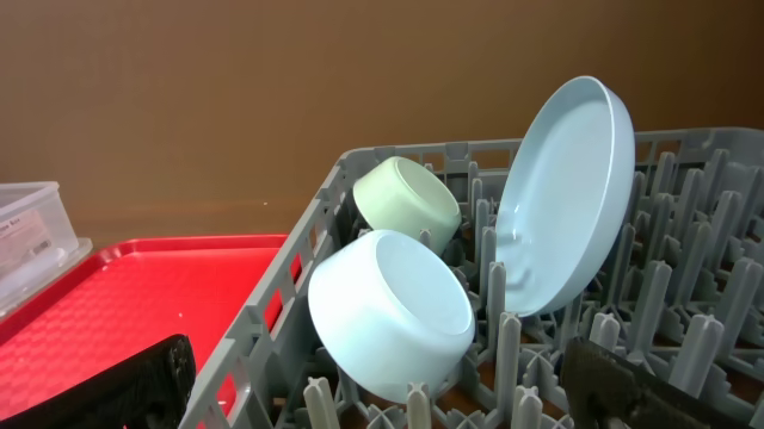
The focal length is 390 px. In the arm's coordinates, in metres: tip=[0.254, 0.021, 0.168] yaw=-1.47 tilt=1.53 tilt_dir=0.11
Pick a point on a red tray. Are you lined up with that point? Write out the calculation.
Red tray: pixel (158, 287)
Spot straight below the gripper: below the picture
Error right in the picture ~ -0.278 m
Error up in the picture ~ 0.290 m
Picture right, in the arm's axes = (cos(yaw), sin(yaw)) = (cos(-1.47), sin(-1.47)) = (0.101, -0.995)
Picture up, in the arm's axes = (-sin(yaw), cos(yaw)) = (0.995, 0.101)
Move = error right * picture right + error up * picture up = -0.278 * (0.101, -0.995) + 0.290 * (0.995, 0.101) = (0.260, 0.306) m
New position = tip + move = (0.254, 0.021) + (0.260, 0.306) = (0.514, 0.327) m
Length of the move = sqrt(0.260**2 + 0.306**2) = 0.402 m
Lined up (within 0.02 m)? 0.402 >= 0.02, so no
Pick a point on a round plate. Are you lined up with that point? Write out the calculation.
Round plate: pixel (571, 173)
Spot straight below the gripper: below the picture
Error right in the picture ~ 0.153 m
Error up in the picture ~ 0.234 m
Picture right, in the arm's axes = (cos(yaw), sin(yaw)) = (cos(-1.47), sin(-1.47)) = (0.101, -0.995)
Picture up, in the arm's axes = (-sin(yaw), cos(yaw)) = (0.995, 0.101)
Move = error right * picture right + error up * picture up = 0.153 * (0.101, -0.995) + 0.234 * (0.995, 0.101) = (0.248, -0.129) m
New position = tip + move = (0.254, 0.021) + (0.248, -0.129) = (0.502, -0.108) m
Length of the move = sqrt(0.248**2 + (-0.129)**2) = 0.280 m
Lined up (within 0.02 m)? 0.280 >= 0.02, so no
